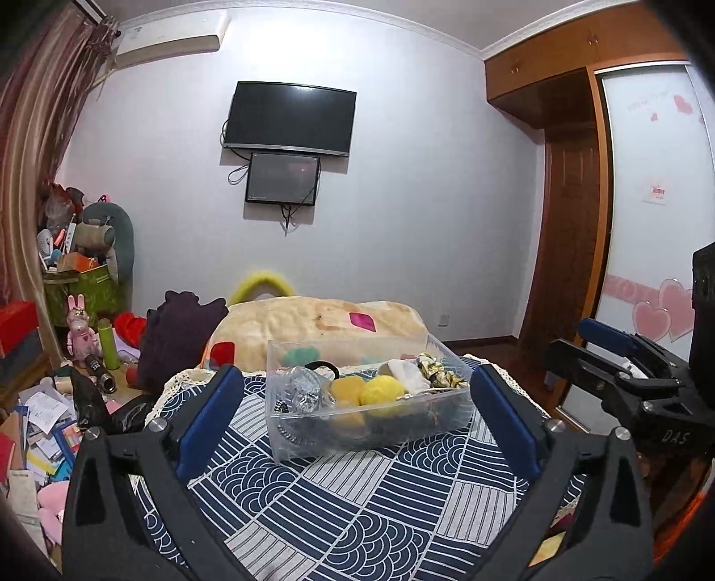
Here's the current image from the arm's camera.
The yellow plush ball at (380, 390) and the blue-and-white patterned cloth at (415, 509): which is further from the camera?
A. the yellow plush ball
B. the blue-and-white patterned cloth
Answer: A
